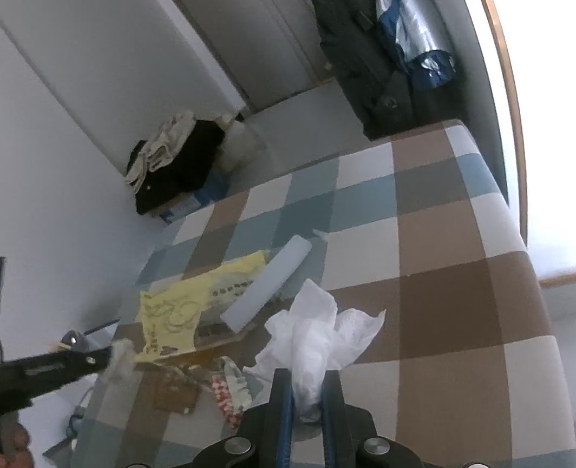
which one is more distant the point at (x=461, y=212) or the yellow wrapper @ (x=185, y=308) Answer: the yellow wrapper @ (x=185, y=308)
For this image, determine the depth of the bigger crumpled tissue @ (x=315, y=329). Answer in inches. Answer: 5.2 in
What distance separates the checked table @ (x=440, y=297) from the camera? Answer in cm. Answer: 19.0 cm
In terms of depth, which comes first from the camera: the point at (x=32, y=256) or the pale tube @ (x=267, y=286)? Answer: the pale tube @ (x=267, y=286)
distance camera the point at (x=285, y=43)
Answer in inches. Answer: 86.1 in
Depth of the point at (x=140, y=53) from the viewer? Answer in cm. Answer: 168.4 cm
